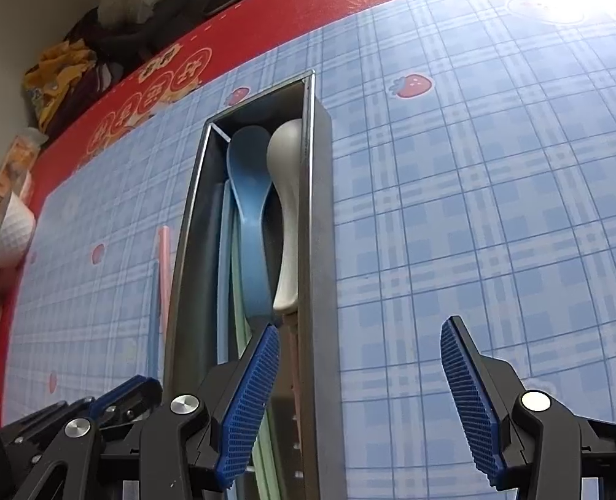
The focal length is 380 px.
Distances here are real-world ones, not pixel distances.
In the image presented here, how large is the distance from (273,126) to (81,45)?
1.051m

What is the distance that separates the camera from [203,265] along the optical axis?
0.764 feet

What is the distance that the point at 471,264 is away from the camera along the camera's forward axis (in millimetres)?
170

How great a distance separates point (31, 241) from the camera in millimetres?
551

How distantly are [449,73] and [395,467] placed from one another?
23.8 cm

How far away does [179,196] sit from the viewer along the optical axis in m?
0.321

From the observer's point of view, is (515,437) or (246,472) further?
(246,472)

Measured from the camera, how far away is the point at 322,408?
149mm

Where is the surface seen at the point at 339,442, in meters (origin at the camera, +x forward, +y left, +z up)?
(0.161, -0.012, -0.090)

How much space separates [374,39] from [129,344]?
12.67 inches

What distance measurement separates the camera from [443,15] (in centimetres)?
25.1

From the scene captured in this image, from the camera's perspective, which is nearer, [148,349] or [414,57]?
[414,57]

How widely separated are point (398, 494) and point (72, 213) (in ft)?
1.711

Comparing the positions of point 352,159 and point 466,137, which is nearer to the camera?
point 466,137

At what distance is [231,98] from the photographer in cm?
34.7

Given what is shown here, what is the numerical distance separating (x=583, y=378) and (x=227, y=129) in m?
0.273

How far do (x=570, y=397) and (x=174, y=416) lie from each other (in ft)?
0.488

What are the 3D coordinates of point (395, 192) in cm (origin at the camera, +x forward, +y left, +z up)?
(20.9, -4.9, 3.3)

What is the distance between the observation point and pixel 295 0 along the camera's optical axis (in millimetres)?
387

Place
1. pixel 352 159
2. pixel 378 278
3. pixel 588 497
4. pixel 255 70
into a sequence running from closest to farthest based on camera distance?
pixel 588 497, pixel 378 278, pixel 352 159, pixel 255 70

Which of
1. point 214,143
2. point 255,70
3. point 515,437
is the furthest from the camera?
point 255,70

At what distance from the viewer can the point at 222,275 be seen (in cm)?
23.6

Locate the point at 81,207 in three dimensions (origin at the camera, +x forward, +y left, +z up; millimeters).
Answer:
(454, 315, 56)
